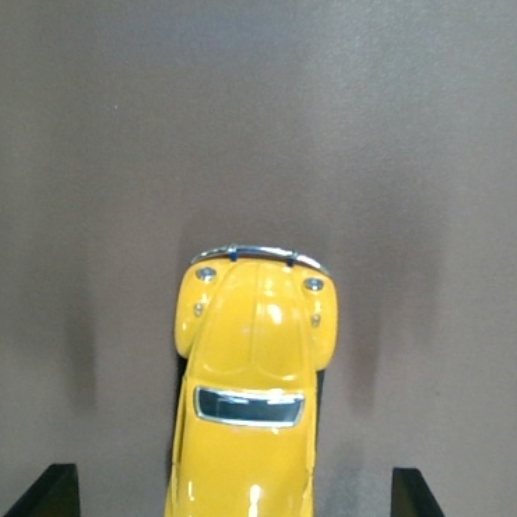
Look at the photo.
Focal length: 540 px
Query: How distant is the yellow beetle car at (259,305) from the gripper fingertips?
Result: Around 56 mm
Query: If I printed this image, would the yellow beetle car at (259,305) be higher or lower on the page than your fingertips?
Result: Higher
